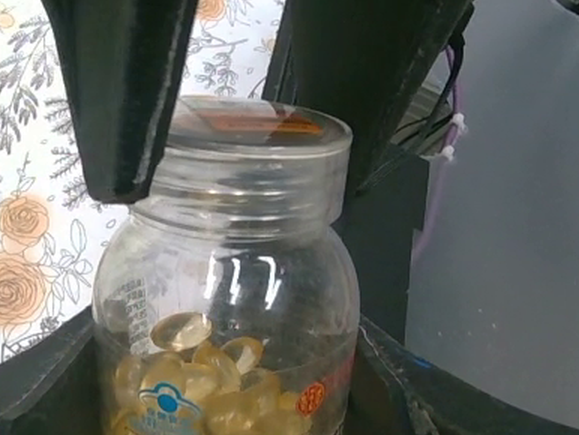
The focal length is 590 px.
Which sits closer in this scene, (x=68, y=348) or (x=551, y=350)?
(x=68, y=348)

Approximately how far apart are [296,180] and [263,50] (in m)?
0.376

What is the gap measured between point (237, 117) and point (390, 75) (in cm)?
2.6

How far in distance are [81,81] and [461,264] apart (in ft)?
1.283

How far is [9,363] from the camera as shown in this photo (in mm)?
94

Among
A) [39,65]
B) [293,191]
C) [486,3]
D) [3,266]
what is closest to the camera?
[293,191]

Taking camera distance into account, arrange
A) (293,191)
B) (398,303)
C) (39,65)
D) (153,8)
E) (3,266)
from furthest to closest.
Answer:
(398,303)
(39,65)
(3,266)
(293,191)
(153,8)

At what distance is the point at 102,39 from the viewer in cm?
7.5

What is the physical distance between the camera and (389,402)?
0.290 ft

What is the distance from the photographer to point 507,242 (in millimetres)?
470

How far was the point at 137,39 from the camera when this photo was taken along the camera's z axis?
0.070 meters

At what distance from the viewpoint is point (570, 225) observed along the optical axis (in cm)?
51.0

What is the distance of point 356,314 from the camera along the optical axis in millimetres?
110

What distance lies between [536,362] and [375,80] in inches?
15.19

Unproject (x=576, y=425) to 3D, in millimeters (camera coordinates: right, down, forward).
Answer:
(199, 145, 422)

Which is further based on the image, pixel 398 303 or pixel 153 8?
pixel 398 303

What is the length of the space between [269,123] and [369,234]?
321mm

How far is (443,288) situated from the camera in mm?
422

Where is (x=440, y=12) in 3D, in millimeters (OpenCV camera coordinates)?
(23, -32, 95)

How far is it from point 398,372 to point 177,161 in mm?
48

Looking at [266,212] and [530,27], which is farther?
[530,27]

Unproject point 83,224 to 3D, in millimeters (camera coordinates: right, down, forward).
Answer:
(-118, 4, 326)

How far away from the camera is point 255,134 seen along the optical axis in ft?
0.299
